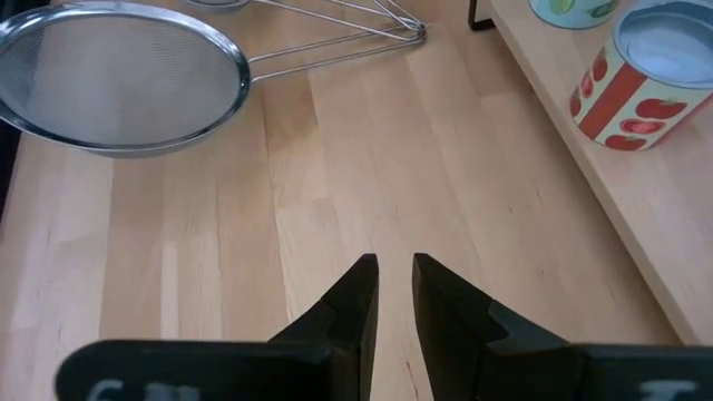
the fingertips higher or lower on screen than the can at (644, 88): Lower
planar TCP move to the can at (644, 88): Right by 13.7 cm, up by 4.9 cm
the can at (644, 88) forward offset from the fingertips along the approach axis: 9.8 cm
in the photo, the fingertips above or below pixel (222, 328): Above
